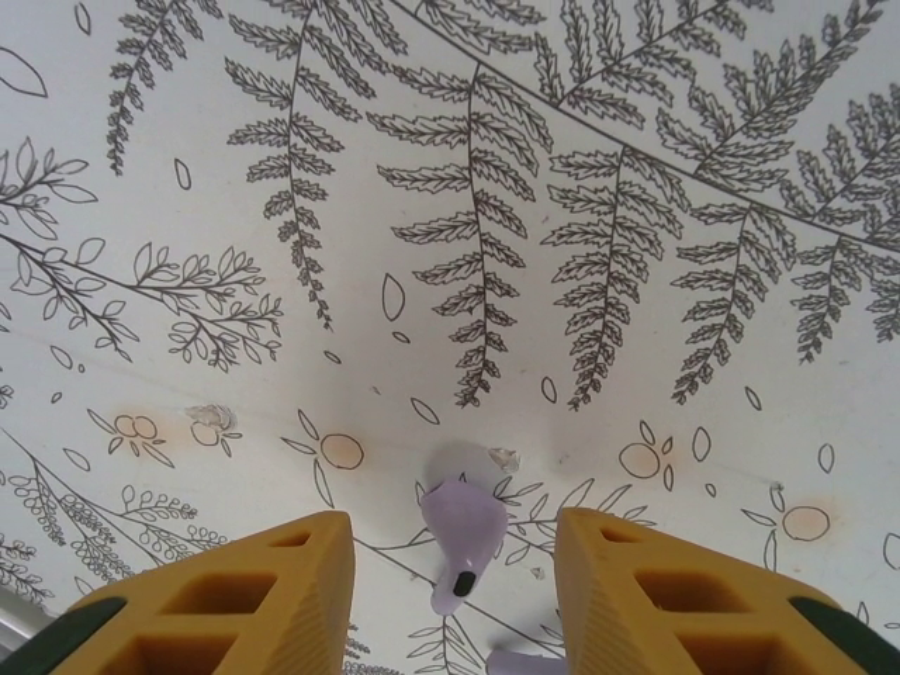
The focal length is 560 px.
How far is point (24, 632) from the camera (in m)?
0.135
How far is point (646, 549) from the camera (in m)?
0.076
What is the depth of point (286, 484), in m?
0.112
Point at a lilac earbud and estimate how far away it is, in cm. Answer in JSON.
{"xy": [464, 516], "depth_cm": 10.5}
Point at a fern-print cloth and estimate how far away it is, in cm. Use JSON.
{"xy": [332, 249], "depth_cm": 9.4}
